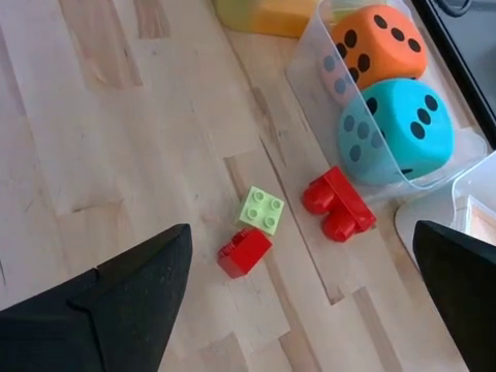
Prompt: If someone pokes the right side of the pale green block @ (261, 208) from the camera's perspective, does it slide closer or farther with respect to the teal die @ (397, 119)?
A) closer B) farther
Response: B) farther

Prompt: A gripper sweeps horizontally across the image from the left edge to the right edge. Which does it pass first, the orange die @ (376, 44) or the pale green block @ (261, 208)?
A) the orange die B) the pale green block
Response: B) the pale green block

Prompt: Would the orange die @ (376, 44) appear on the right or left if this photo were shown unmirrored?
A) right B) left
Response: A) right

